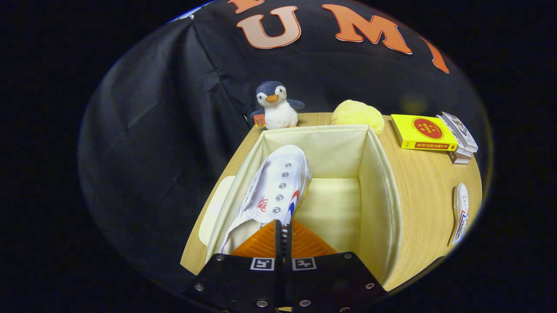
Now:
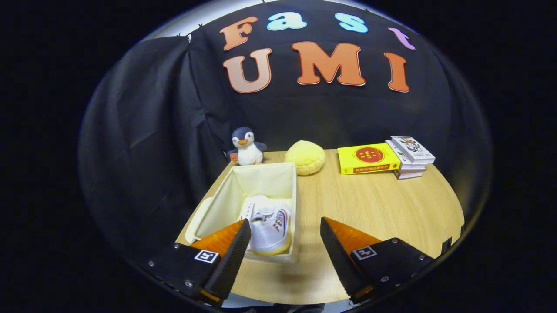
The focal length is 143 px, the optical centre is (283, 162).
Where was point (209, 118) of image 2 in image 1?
[224, 80]
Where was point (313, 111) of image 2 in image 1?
[356, 69]
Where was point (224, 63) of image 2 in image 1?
[238, 24]
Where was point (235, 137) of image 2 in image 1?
[260, 93]
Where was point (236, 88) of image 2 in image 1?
[255, 45]
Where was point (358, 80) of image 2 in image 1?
[404, 48]
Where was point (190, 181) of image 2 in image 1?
[206, 153]
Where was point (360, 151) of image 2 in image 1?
[417, 122]
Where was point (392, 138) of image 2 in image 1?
[443, 114]
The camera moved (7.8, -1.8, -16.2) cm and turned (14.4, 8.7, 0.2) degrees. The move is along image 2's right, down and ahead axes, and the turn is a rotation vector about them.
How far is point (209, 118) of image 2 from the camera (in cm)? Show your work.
In image 1: (224, 80)
Lens distortion: too large to triangulate
Depth: about 86.3 cm
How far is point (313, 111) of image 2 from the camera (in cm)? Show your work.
In image 1: (356, 69)
Lens distortion: too large to triangulate
Depth: about 73.6 cm
